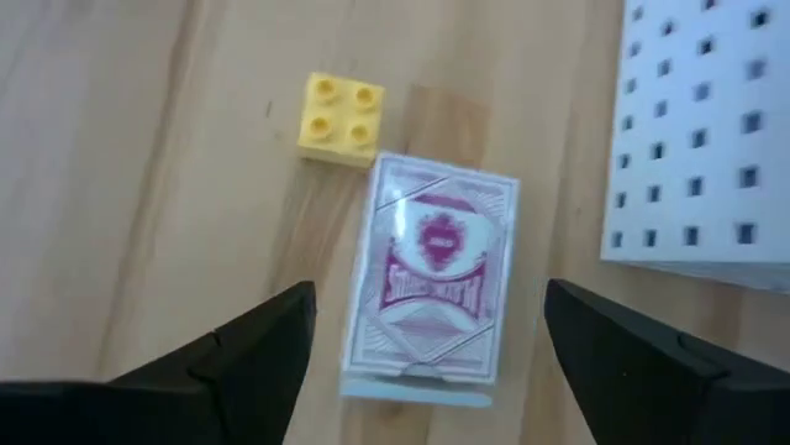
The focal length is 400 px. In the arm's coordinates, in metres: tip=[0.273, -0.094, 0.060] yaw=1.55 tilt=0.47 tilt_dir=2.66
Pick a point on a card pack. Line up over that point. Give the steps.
Card pack: pixel (432, 278)
Where the gripper would land: (393, 282)
Error right in the image ~ 0.016 m
Error up in the image ~ 0.002 m
Image right, in the arm's axes = (cos(yaw), sin(yaw)) = (cos(1.55), sin(1.55)) = (0.021, 1.000)
Image up, in the arm's axes = (-sin(yaw), cos(yaw)) = (-1.000, 0.021)
Move = error right * image right + error up * image up = 0.016 * (0.021, 1.000) + 0.002 * (-1.000, 0.021) = (-0.002, 0.016) m
Target = tip + move = (0.273, -0.094) + (-0.002, 0.016) = (0.271, -0.078) m
Length of the move = sqrt((-0.002)**2 + 0.016**2) = 0.016 m
Lined up before moving (within 0.02 m)? 0.016 < 0.02, so yes
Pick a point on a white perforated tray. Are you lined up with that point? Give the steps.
White perforated tray: pixel (704, 124)
Where the gripper would land: (393, 282)
Error right in the image ~ 0.119 m
Error up in the image ~ 0.063 m
Image right, in the arm's axes = (cos(yaw), sin(yaw)) = (cos(1.55), sin(1.55)) = (0.021, 1.000)
Image up, in the arm's axes = (-sin(yaw), cos(yaw)) = (-1.000, 0.021)
Move = error right * image right + error up * image up = 0.119 * (0.021, 1.000) + 0.063 * (-1.000, 0.021) = (-0.061, 0.120) m
Target = tip + move = (0.273, -0.094) + (-0.061, 0.120) = (0.212, 0.026) m
Length of the move = sqrt((-0.061)**2 + 0.120**2) = 0.135 m
Lined up (within 0.02 m)? 0.135 >= 0.02, so no
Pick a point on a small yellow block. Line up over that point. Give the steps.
Small yellow block: pixel (340, 118)
Where the gripper would land: (393, 282)
Error right in the image ~ -0.022 m
Error up in the image ~ 0.068 m
Image right, in the arm's axes = (cos(yaw), sin(yaw)) = (cos(1.55), sin(1.55)) = (0.021, 1.000)
Image up, in the arm's axes = (-sin(yaw), cos(yaw)) = (-1.000, 0.021)
Move = error right * image right + error up * image up = -0.022 * (0.021, 1.000) + 0.068 * (-1.000, 0.021) = (-0.068, -0.021) m
Target = tip + move = (0.273, -0.094) + (-0.068, -0.021) = (0.205, -0.115) m
Length of the move = sqrt((-0.068)**2 + (-0.021)**2) = 0.071 m
Lined up before moving (within 0.02 m)? 0.071 >= 0.02, so no
